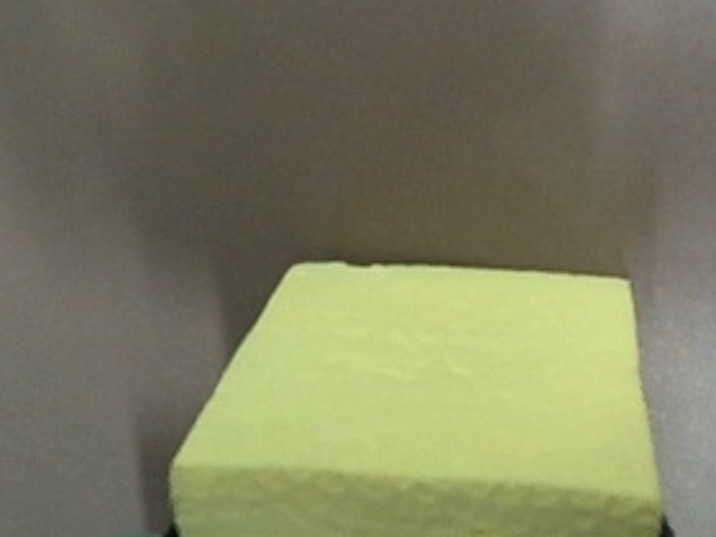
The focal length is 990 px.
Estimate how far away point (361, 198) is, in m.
0.17
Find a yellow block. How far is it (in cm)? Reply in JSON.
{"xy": [420, 507], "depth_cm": 11.3}
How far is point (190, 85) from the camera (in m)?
0.17
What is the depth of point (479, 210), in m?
0.17
